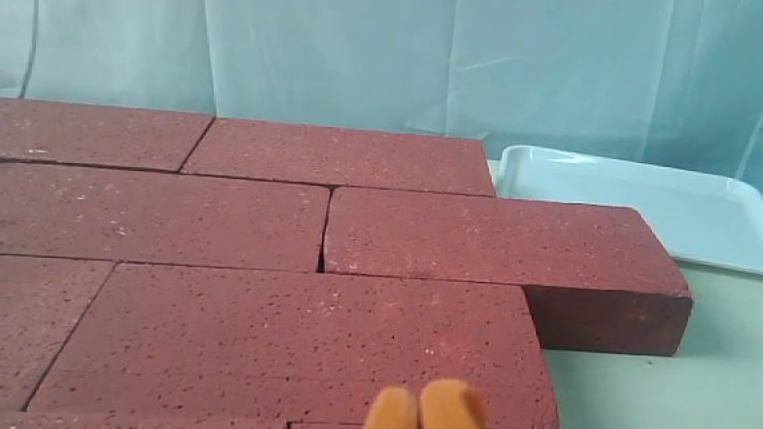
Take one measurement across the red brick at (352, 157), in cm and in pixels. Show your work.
Actual size: about 23.1 cm
Edges: (199, 145), (488, 169)
Apparent size = sqrt((488 - 199)^2 + (169 - 145)^2) = 290 px
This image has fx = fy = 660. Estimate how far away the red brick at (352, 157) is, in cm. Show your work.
Distance from the camera = focal length * actual size / apparent size = 660 * 23.1 / 290 = 52.6 cm
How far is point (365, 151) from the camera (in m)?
0.545
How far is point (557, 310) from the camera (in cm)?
41.2
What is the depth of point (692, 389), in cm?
41.3
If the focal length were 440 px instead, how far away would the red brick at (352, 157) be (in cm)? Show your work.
Distance from the camera = focal length * actual size / apparent size = 440 * 23.1 / 290 = 35.0 cm
